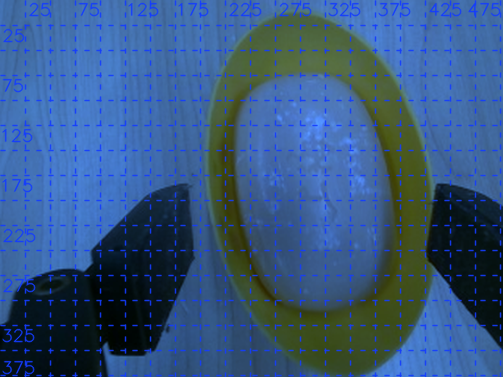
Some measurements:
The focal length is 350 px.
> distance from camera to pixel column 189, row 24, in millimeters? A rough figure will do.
Pixel column 189, row 24 appears at a camera distance of 200 mm.
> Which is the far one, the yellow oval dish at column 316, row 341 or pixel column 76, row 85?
Of the yellow oval dish at column 316, row 341 and pixel column 76, row 85, the one sitting further away is pixel column 76, row 85.
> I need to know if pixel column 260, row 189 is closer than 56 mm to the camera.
nope
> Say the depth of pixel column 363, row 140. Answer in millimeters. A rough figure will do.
Pixel column 363, row 140 is at a depth of 135 mm.
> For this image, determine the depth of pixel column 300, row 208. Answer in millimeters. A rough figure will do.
Looking through the camera, pixel column 300, row 208 is about 130 mm away.
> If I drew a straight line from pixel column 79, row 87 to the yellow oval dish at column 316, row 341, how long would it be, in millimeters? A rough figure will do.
As the crow flies, pixel column 79, row 87 to the yellow oval dish at column 316, row 341 is 179 mm.
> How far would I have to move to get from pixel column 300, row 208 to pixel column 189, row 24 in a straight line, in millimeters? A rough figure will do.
A string stretched from pixel column 300, row 208 to pixel column 189, row 24 would measure 132 mm.
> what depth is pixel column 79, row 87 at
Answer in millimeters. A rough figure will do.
Pixel column 79, row 87 is at a depth of 201 mm.
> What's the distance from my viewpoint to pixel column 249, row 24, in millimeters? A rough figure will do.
Pixel column 249, row 24 is at a depth of 195 mm.
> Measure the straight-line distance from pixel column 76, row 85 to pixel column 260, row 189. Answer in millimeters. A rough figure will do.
Measured point to point, pixel column 76, row 85 and pixel column 260, row 189 are 133 mm apart.
